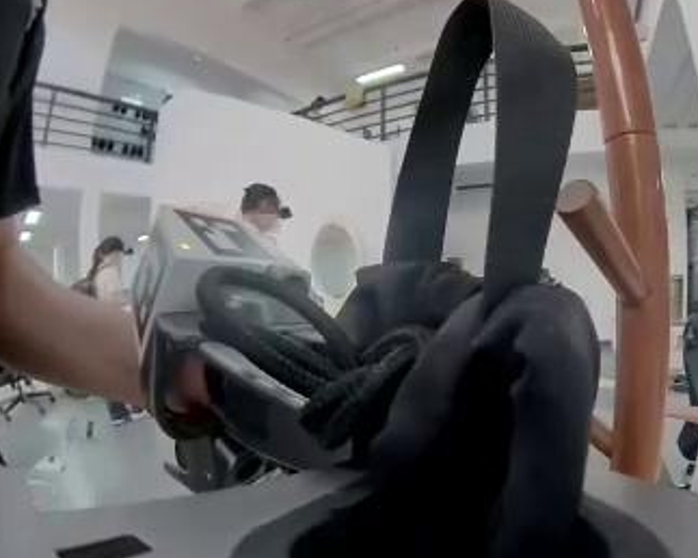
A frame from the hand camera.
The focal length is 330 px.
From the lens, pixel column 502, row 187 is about 8.2 centimetres away.
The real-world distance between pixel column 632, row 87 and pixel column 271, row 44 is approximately 784.4 centimetres.
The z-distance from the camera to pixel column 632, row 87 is 12.8 centimetres.
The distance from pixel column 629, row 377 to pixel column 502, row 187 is 15.7 centimetres.
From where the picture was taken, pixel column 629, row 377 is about 13.9 centimetres away.
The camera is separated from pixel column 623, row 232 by 13.8 centimetres.
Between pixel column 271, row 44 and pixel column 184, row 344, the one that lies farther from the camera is pixel column 271, row 44.
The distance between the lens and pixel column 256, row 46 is 600.5 centimetres.
